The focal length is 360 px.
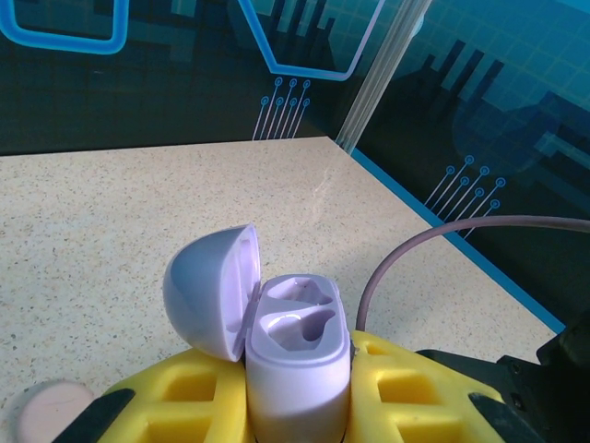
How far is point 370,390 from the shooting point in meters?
0.065

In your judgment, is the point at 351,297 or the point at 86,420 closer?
the point at 86,420

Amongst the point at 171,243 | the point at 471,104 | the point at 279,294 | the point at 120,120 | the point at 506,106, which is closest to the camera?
the point at 279,294

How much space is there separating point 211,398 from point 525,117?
0.734 metres

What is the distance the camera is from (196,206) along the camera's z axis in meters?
0.518

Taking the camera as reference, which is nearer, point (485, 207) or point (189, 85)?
point (189, 85)

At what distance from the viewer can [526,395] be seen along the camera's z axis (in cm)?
16.9

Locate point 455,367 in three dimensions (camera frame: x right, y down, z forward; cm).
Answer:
(7.5, 6.9, 16.7)

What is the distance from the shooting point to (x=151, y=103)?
1.775 feet

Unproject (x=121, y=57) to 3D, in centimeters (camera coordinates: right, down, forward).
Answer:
(-23.1, -21.7, 47.2)

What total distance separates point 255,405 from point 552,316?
2.506ft

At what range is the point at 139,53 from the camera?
18.99 inches

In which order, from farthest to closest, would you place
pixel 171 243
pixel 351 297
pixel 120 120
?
pixel 120 120 > pixel 351 297 > pixel 171 243

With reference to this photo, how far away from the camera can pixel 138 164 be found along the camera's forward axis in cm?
54.2

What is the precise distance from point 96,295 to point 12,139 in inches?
10.20

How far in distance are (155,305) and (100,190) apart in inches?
7.66

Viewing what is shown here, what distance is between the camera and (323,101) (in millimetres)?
779

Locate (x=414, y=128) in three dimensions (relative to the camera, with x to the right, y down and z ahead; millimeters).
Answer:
(263, -203, 787)

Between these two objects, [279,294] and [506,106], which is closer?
[279,294]

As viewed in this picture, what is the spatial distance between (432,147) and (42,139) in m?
0.697

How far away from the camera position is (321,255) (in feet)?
1.759

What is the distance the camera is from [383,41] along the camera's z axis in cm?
76.0

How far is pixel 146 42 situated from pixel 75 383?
41.8 cm
